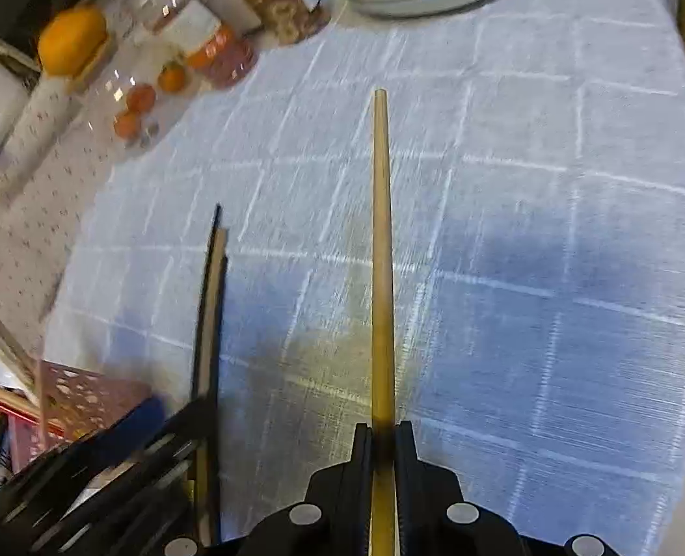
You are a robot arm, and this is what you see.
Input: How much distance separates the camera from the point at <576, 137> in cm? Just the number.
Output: 18.7
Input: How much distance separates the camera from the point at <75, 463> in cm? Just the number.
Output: 14.2
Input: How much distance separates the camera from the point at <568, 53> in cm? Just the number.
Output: 20.4
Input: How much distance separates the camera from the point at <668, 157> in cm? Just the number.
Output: 15.7
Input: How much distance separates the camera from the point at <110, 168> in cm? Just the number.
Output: 45.3
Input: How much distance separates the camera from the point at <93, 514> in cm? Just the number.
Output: 9.9
